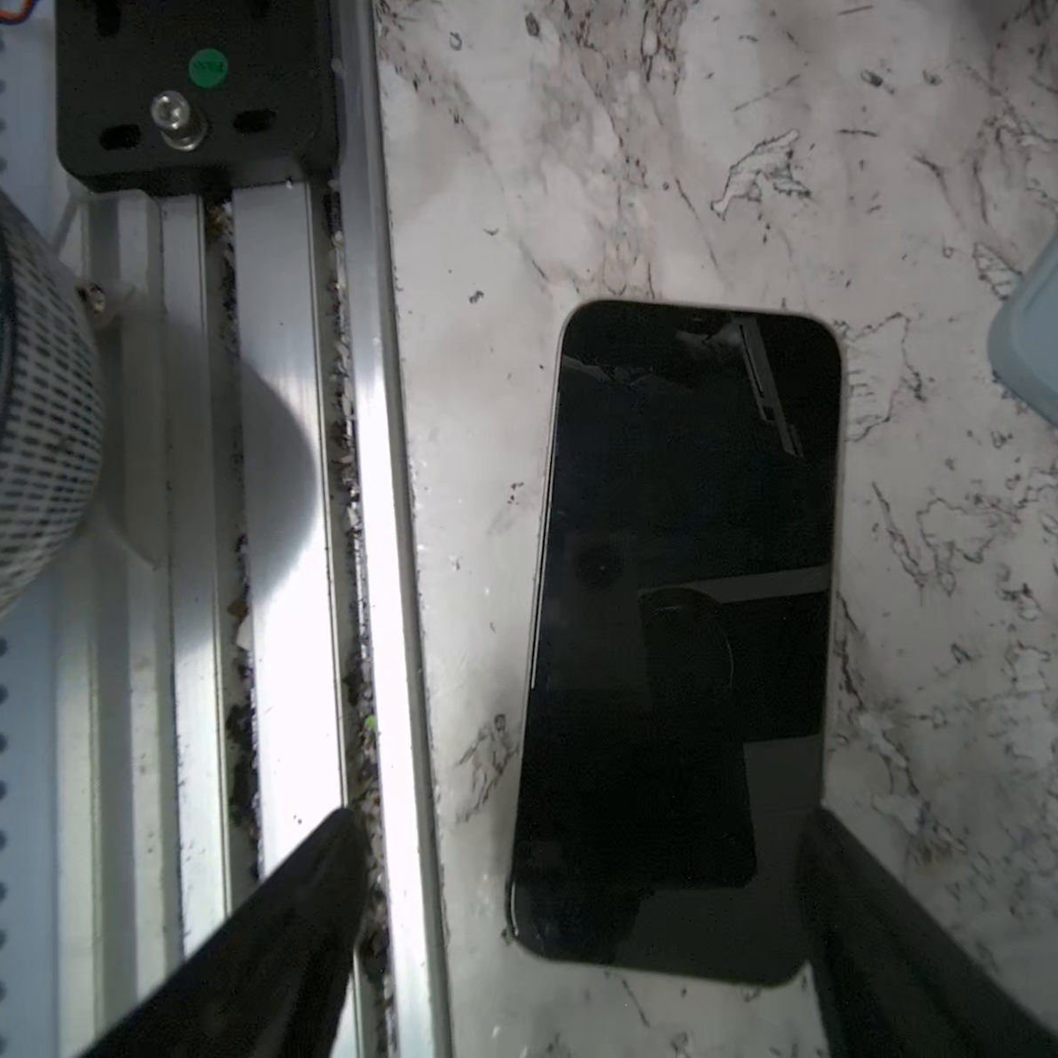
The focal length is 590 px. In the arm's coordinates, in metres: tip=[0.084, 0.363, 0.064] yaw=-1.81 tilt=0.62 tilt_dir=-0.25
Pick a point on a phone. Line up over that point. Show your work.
Phone: pixel (676, 689)
Going straight down, the gripper lands at: (578, 767)
Error right in the image ≈ 0.024 m
Error up in the image ≈ 0.017 m
Image right, in the arm's axes = (cos(yaw), sin(yaw)) = (cos(-1.81), sin(-1.81)) = (-0.237, -0.972)
Image up, in the arm's axes = (-sin(yaw), cos(yaw)) = (0.972, -0.237)
Move = error right * image right + error up * image up = 0.024 * (-0.237, -0.972) + 0.017 * (0.972, -0.237) = (0.011, -0.027) m
Target = tip + move = (0.084, 0.363) + (0.011, -0.027) = (0.095, 0.336) m
Distance to move = sqrt(0.011^2 + (-0.027)^2) = 0.029 m
Lined up before the move (within 0.02 m)? 0.029 >= 0.02, so no
